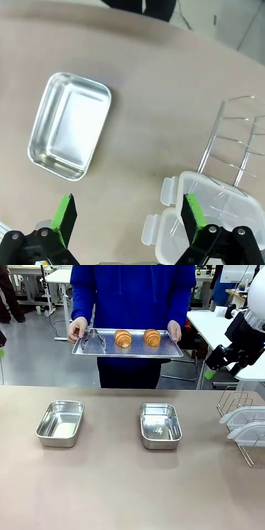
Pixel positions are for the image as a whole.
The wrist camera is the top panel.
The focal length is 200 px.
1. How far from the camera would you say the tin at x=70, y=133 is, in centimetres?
39.9 cm
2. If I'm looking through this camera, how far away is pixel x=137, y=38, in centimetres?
38.3 cm
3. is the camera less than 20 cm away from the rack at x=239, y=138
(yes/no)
No
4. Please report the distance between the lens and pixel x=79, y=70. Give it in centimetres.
39.5 cm
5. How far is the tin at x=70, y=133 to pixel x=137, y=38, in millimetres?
242 mm
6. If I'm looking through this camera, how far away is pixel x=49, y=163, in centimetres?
39.8 cm
